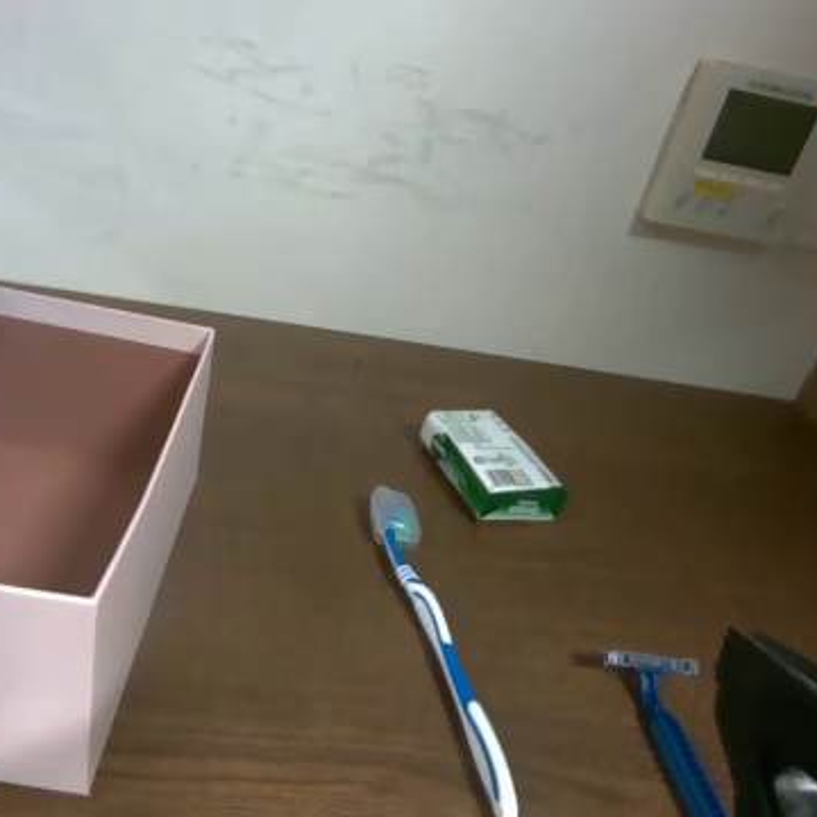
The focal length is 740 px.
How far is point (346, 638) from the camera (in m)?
0.33
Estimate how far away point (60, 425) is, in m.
0.40
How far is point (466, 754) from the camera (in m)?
0.29
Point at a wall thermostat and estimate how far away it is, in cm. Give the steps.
Location: (756, 132)
Endpoints: (728, 236), (765, 70)
Size in the image = sqrt((765 - 728)^2 + (236 - 70)^2) = 170 px
Actual size ≈ 12.8 cm
Depth = focal length * actual size / size in the image = 740 * 12.8 / 170 = 55.7 cm
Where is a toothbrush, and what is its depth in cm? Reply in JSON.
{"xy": [393, 514], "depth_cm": 39.6}
